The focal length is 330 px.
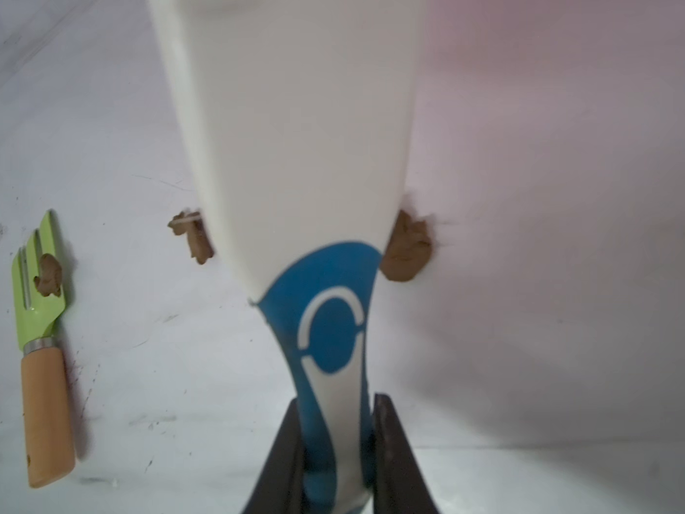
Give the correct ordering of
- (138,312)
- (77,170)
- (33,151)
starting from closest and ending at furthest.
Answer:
(138,312), (77,170), (33,151)

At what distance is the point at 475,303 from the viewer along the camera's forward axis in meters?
0.119

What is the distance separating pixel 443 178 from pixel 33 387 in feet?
0.933

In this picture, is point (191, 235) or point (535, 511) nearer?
point (535, 511)

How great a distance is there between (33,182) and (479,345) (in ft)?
1.228

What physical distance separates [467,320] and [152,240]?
18.7 centimetres

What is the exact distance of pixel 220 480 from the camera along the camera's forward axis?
0.565 ft

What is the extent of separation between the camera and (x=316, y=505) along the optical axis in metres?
0.065

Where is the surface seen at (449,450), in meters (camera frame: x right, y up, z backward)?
(0.038, -0.064, -0.123)

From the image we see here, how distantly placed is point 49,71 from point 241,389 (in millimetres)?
327

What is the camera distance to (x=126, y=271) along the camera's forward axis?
214 millimetres

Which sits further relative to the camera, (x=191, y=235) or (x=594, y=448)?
(x=191, y=235)

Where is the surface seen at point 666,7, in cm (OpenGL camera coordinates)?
(9.8, 7.0, -9.6)

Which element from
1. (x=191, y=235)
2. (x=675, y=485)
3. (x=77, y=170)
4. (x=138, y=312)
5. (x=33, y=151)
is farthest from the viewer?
(x=33, y=151)

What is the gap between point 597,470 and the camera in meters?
0.105

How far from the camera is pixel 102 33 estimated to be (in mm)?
242

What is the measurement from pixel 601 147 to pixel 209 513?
22.6 centimetres

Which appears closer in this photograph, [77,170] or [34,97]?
[77,170]

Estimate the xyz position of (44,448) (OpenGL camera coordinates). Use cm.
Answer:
(-18.7, -11.1, -21.0)

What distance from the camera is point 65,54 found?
0.879 feet

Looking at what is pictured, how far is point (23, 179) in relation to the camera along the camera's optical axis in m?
0.292

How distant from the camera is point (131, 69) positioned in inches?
8.76

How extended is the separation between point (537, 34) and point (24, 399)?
1.119 ft
